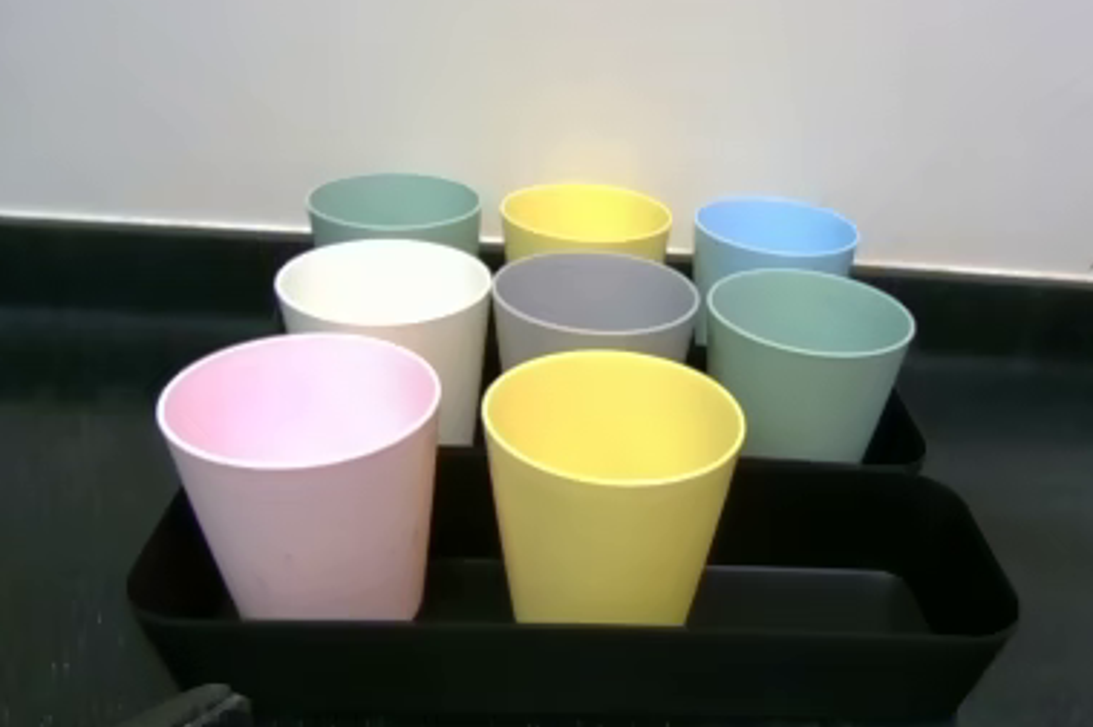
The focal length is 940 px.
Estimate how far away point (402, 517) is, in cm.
26.6
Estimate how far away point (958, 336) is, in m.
0.50
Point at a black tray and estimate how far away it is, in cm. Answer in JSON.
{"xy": [823, 564], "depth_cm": 35.0}
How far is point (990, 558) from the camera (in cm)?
30.2
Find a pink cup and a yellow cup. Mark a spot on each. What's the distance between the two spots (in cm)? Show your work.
Pink cup: pixel (298, 416), depth ≈ 28.8 cm
Yellow cup: pixel (609, 425), depth ≈ 30.1 cm
Gap in the image plane ≈ 9.6 cm
Depth gap = 30.1 − 28.8 = 1.3 cm
Straight-line distance = √(gap in the image plane² + depth gap²) = √(9.6² + 1.3²) = 9.7 cm
